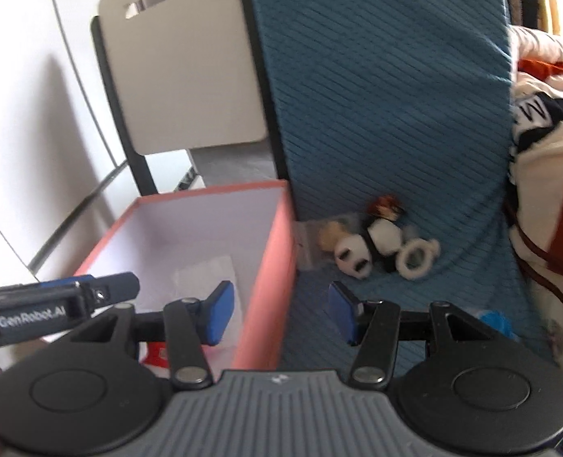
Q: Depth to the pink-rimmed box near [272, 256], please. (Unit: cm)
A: Its depth is about 36.8 centimetres.
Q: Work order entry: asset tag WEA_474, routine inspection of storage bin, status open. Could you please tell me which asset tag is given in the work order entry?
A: The asset tag given is WEA_474.
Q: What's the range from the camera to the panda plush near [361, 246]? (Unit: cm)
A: Estimated at 42.5 centimetres.
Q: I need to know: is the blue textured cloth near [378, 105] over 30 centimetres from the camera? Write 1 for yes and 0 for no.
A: 1
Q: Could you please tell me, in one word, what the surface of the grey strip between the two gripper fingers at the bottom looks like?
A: Ribbed
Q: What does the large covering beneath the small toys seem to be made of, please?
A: Woven or quilted fabric
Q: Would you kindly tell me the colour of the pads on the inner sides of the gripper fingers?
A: Dark blue
